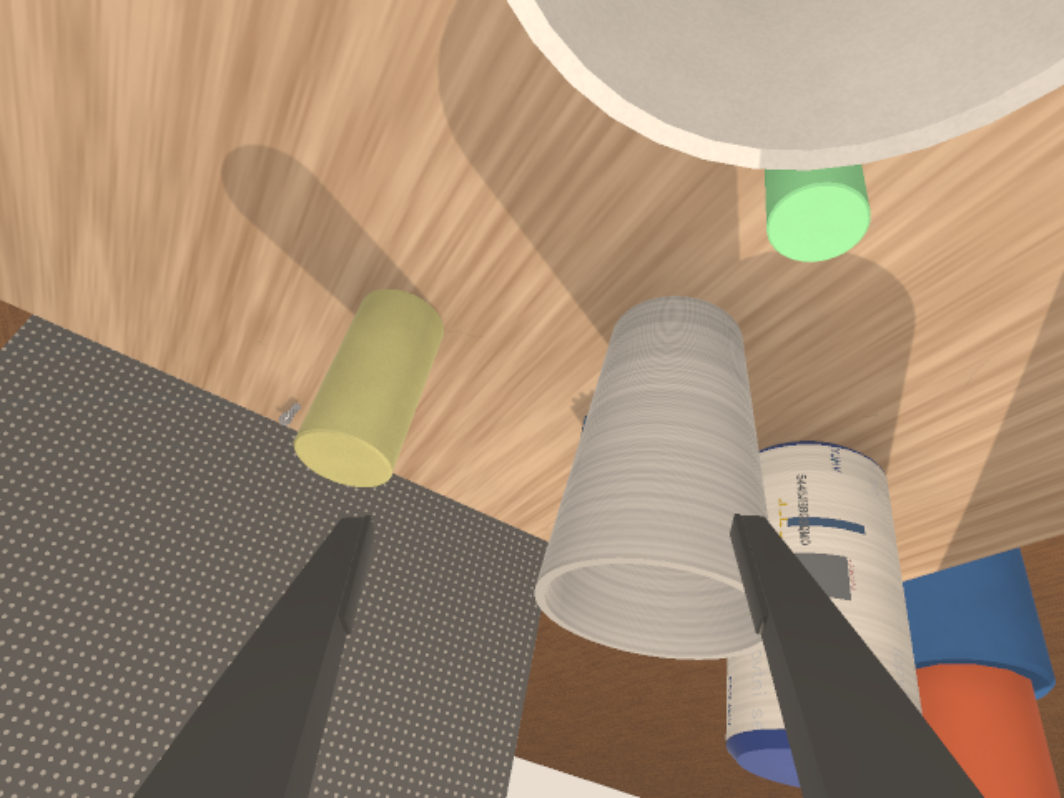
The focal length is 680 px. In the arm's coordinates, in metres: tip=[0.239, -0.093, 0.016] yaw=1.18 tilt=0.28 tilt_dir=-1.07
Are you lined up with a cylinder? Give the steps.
Cylinder: at (817, 211)
Where the gripper would land: (610, 215)
Offset right in the picture ≈ 0.052 m
Offset up in the picture ≈ 0.034 m
Picture right, in the arm's axes = (cos(yaw), sin(yaw)) = (cos(1.18), sin(1.18)) = (0.381, 0.925)
Picture up, in the arm's axes = (-sin(yaw), cos(yaw)) = (-0.925, 0.381)
Move = offset right × picture right + offset up × picture up = 0.052 × (0.381, 0.925) + 0.034 × (-0.925, 0.381) = (-0.012, 0.061) m
Goal = tip + move = (0.239, -0.093) + (-0.012, 0.061) = (0.227, -0.032) m
Length of the move = √((-0.012)² + 0.061²) = 0.062 m
Lined up (within 0.02 m)? 0.062 ≥ 0.02, so no
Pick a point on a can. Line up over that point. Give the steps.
Can: at (852, 566)
Where the gripper would land: (610, 215)
Offset right in the picture ≈ 0.102 m
Offset up in the picture ≈ -0.101 m
Picture right, in the arm's axes = (cos(yaw), sin(yaw)) = (cos(1.18), sin(1.18)) = (0.381, 0.925)
Picture up, in the arm's axes = (-sin(yaw), cos(yaw)) = (-0.925, 0.381)
Move = offset right × picture right + offset up × picture up = 0.102 × (0.381, 0.925) + (-0.101) × (-0.925, 0.381) = (0.132, 0.056) m
Goal = tip + move = (0.239, -0.093) + (0.132, 0.056) = (0.371, -0.037) m
Length of the move = √(0.132² + 0.056²) = 0.143 m
Already lined up (within 0.02 m)? 0.143 ≥ 0.02, so no
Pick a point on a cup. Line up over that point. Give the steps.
Cup: at (660, 491)
Where the gripper would land: (610, 215)
Offset right in the picture ≈ 0.025 m
Offset up in the picture ≈ -0.023 m
Picture right, in the arm's axes = (cos(yaw), sin(yaw)) = (cos(1.18), sin(1.18)) = (0.381, 0.925)
Picture up, in the arm's axes = (-sin(yaw), cos(yaw)) = (-0.925, 0.381)
Move = offset right × picture right + offset up × picture up = 0.025 × (0.381, 0.925) + (-0.023) × (-0.925, 0.381) = (0.031, 0.014) m
Goal = tip + move = (0.239, -0.093) + (0.031, 0.014) = (0.270, -0.079) m
Length of the move = √(0.031² + 0.014²) = 0.034 m
Already lined up (within 0.02 m)? 0.034 ≥ 0.02, so no
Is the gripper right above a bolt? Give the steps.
Bolt: at (290, 414)
Where the gripper would land: (610, 215)
Offset right in the picture ≈ -0.152 m
Offset up in the picture ≈ -0.134 m
Picture right, in the arm's axes = (cos(yaw), sin(yaw)) = (cos(1.18), sin(1.18)) = (0.381, 0.925)
Picture up, in the arm's axes = (-sin(yaw), cos(yaw)) = (-0.925, 0.381)
Move = offset right × picture right + offset up × picture up = -0.152 × (0.381, 0.925) + (-0.134) × (-0.925, 0.381) = (0.066, -0.192) m
Goal = tip + move = (0.239, -0.093) + (0.066, -0.192) = (0.305, -0.285) m
Length of the move = √(0.066² + (-0.192)²) = 0.203 m
Lined up (within 0.02 m)? 0.203 ≥ 0.02, so no
